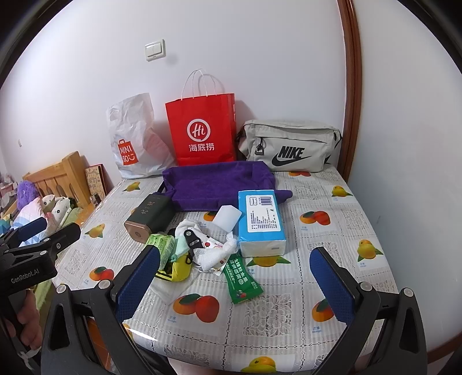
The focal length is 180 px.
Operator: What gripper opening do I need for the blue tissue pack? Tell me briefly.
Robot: Probably around 0.086 m.
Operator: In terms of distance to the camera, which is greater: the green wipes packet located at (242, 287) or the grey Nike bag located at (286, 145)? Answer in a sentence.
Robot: The grey Nike bag is the farther one.
